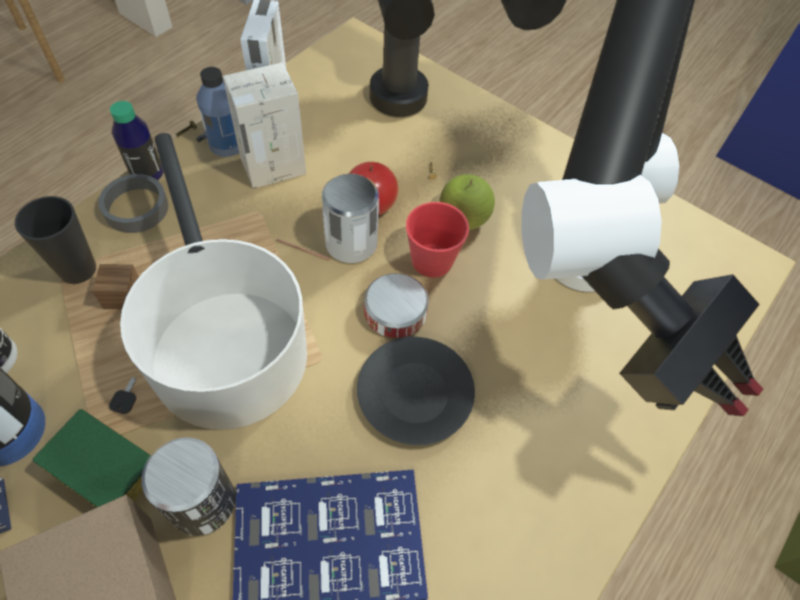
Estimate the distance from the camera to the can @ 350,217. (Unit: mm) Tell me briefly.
Estimated at 833 millimeters.
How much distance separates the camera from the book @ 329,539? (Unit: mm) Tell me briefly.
About 710 millimeters from the camera.
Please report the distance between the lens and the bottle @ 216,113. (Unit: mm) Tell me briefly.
Close to 947 millimeters.
